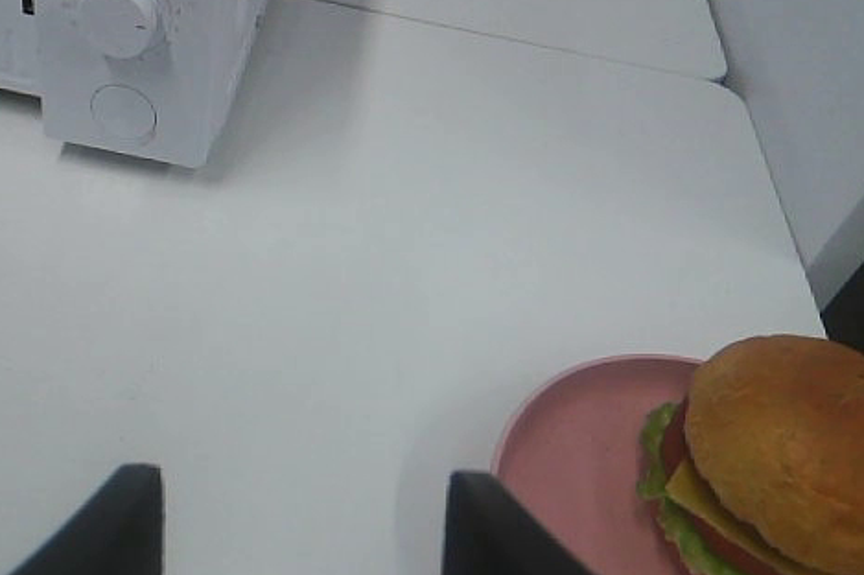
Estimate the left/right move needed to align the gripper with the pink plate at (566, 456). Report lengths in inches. Best guess: 4.8 inches to the right.
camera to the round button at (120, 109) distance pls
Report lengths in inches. It's roughly 19.6 inches from the lens.
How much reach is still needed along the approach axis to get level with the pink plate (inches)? 10.5 inches along the approach axis.
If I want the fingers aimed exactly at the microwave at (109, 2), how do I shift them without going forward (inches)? Adjust 3.4 inches to the left and 1.8 inches up.
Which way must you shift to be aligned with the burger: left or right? Right.
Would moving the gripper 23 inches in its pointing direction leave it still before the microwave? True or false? False.
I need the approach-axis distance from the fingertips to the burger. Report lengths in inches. It's 8.3 inches.
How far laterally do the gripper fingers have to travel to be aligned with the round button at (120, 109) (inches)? About 3.7 inches to the left, I think.
